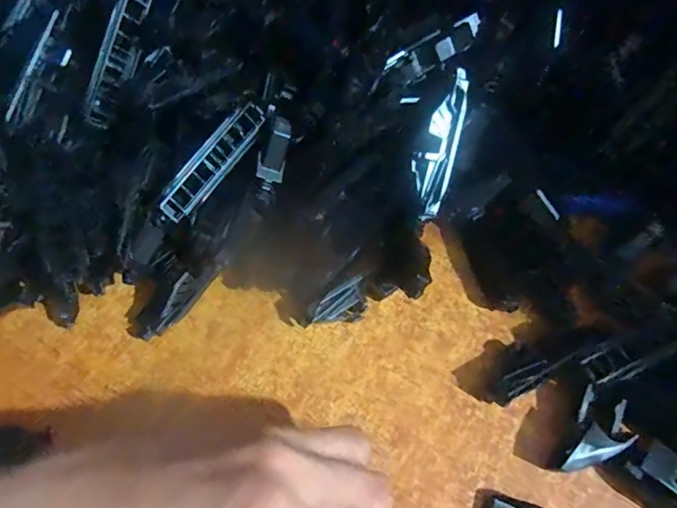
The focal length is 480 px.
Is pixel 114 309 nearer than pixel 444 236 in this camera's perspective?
Yes

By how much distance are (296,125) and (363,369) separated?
0.136 meters

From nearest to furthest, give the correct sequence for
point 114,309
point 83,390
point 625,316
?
point 83,390, point 114,309, point 625,316

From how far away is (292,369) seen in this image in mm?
245

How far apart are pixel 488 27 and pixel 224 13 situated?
5.95 inches

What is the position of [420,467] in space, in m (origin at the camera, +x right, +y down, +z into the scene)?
(0.039, 0.101, 0.230)

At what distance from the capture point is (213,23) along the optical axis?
255mm

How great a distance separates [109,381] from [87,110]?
143 millimetres

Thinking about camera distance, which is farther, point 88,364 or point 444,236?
point 444,236

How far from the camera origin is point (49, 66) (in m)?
0.240

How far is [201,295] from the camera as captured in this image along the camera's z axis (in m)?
0.256

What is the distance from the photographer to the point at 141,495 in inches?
5.96

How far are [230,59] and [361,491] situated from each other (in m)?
0.223

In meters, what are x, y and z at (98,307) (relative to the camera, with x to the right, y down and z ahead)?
(-0.129, 0.029, 0.244)

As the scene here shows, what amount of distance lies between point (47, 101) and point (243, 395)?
18.6cm

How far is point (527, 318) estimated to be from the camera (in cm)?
28.0

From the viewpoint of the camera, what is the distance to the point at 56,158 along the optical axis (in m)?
0.240

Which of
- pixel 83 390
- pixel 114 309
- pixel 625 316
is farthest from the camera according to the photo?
pixel 625 316

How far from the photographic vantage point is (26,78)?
236 millimetres

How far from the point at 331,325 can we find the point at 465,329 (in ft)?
0.248

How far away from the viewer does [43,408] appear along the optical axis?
21.4 centimetres

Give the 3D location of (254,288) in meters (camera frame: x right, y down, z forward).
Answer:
(-0.048, 0.020, 0.264)

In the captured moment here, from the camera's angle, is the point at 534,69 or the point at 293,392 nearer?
the point at 293,392
